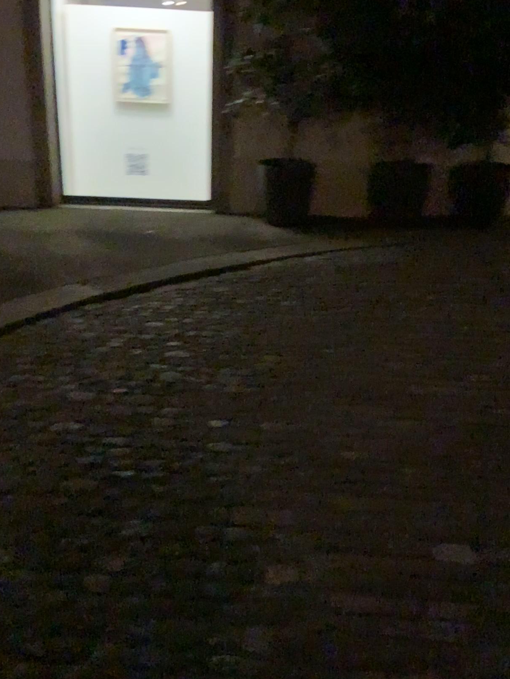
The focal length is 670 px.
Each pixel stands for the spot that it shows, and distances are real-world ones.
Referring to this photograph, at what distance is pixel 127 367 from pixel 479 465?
170 cm

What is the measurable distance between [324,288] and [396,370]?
141 cm

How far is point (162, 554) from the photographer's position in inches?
79.5

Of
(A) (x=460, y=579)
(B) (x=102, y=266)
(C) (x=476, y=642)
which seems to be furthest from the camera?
(B) (x=102, y=266)

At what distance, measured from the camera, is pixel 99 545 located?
2.06 m

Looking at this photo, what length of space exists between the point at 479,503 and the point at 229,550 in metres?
0.86

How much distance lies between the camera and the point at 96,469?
246cm

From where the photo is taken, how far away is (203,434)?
8.84 feet

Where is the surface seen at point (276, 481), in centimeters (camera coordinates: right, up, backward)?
(8, -50, -237)

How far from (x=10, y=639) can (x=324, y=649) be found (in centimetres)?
79

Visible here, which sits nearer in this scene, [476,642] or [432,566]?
[476,642]

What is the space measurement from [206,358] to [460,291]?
1974mm

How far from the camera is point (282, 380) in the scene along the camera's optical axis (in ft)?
10.4

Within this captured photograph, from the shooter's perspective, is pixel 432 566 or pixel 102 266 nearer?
pixel 432 566

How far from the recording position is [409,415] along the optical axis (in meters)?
2.82

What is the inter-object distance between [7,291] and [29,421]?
5.79ft

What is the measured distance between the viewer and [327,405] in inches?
115

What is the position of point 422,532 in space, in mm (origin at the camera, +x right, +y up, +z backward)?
(524, -604, -2091)

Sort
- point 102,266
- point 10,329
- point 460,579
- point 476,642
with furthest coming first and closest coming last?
point 102,266
point 10,329
point 460,579
point 476,642

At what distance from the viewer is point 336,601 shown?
5.97ft

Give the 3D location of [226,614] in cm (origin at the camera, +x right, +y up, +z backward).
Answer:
(-8, -73, -179)

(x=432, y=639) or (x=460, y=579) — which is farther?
(x=460, y=579)

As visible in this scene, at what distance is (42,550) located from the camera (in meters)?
2.04
